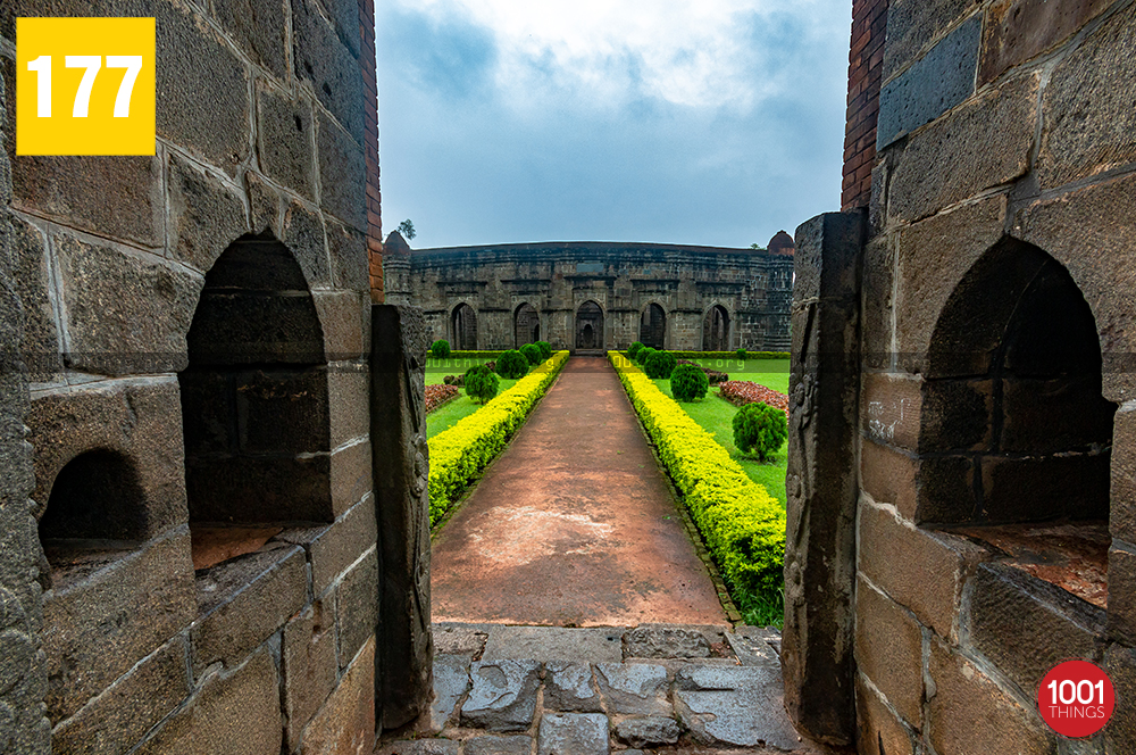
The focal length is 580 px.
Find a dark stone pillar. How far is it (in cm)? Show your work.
Location: (823, 480)
Opposite edges: (818, 739), (827, 216)
Apparent span = √((827 − 818)² + (739 − 216)²) = 523 px
True span ≈ 216.3 cm
Distance from the camera = focal length × true span / apparent span = 580 × 216.3 / 523 = 239.9 cm
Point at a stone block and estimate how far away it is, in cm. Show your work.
Location: (114, 621)
Opposite edges: (46, 698), (189, 539)
Apparent span = √((189 − 46)² + (698 − 539)²) = 214 px
True span ≈ 51.9 cm
Distance from the camera = focal length × true span / apparent span = 580 × 51.9 / 214 = 140.7 cm
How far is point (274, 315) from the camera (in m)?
2.076
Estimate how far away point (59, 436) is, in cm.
132.3
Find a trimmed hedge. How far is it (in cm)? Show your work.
Location: (712, 490)
Opposite edges: (615, 351), (781, 588)
Apparent span = √((781 − 615)² + (588 − 351)²) = 289 px
True span ≈ 216.9 cm
Distance from the camera = focal length × true span / apparent span = 580 × 216.9 / 289 = 435.3 cm
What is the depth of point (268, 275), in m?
2.023
